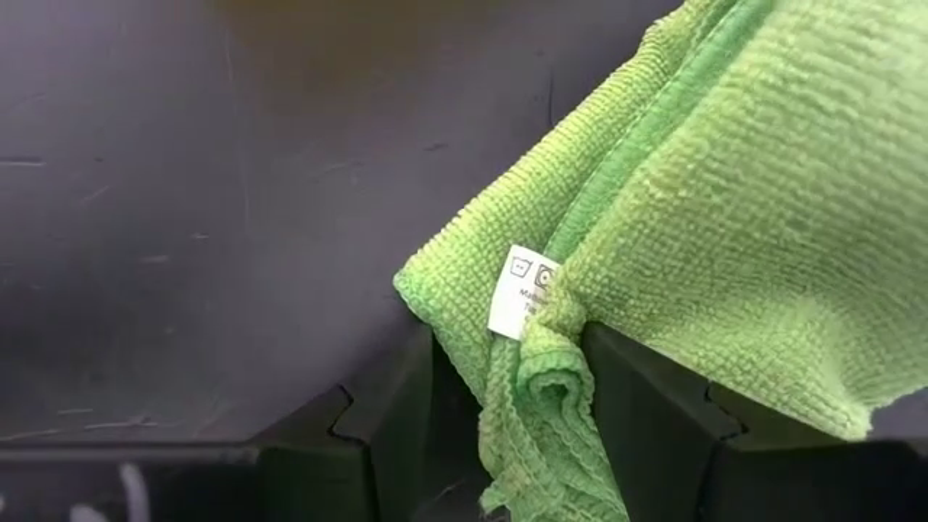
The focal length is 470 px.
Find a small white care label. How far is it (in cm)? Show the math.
Position in the image: (522, 287)
Endpoints: (498, 334), (536, 253)
Span in the image = √((536 - 498)² + (334 - 253)²) = 89 px
Real span ≈ 2.1 cm
Depth = focal length × real span / span in the image = 470 × 2.1 / 89 = 11.1 cm
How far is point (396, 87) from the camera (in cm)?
13.3
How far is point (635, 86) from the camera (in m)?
0.117
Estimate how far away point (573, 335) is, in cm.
10.6
